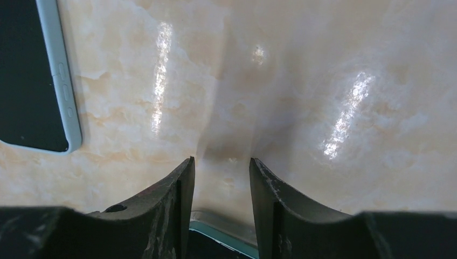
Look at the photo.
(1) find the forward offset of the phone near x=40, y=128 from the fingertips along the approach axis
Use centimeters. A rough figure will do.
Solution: 3 cm.
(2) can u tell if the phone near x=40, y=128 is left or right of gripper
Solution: Should be left.
